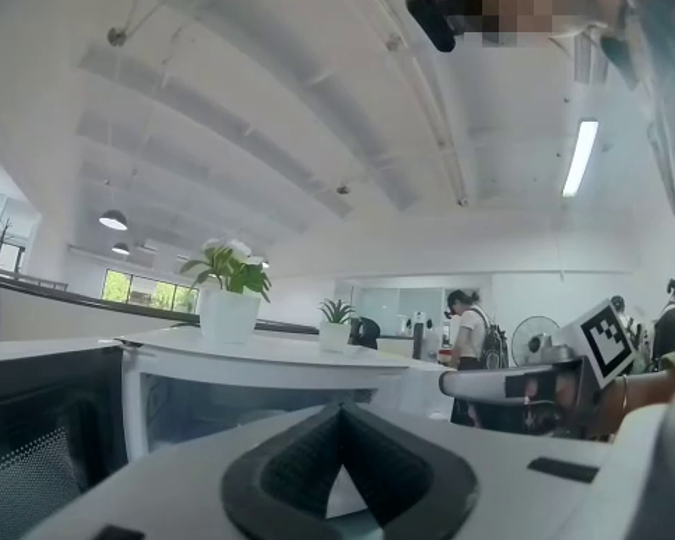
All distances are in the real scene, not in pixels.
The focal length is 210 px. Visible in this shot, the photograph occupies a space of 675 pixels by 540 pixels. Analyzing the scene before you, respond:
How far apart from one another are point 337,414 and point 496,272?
12.768 feet

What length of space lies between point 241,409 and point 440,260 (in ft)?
12.457

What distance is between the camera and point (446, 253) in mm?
3517

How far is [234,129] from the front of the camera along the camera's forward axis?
2.802m

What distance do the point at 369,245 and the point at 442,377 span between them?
422.4 cm

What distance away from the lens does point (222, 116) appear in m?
2.577

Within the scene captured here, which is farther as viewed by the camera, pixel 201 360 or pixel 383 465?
pixel 201 360

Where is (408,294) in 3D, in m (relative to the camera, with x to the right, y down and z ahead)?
(1.442, 0.480, 4.115)

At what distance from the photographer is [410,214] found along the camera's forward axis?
4026 millimetres

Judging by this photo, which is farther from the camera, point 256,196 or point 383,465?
point 256,196

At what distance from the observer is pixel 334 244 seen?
15.588 feet

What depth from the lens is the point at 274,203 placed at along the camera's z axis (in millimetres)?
4411

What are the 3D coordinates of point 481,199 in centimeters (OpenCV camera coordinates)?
(251.5, -129.3, 325.9)

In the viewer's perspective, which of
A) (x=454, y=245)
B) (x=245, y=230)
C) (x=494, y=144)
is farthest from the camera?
(x=245, y=230)

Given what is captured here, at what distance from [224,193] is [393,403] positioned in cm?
484.4

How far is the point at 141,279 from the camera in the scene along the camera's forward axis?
13.999 feet

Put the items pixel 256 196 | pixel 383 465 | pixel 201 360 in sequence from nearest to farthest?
pixel 383 465, pixel 201 360, pixel 256 196

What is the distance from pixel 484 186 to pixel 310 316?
421.4 cm

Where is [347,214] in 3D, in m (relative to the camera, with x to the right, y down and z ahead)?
(0.216, -1.228, 4.638)

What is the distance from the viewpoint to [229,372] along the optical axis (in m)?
0.182

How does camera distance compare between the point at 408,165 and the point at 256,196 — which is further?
the point at 256,196

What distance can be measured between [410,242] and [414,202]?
798mm

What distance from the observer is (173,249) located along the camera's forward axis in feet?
15.847
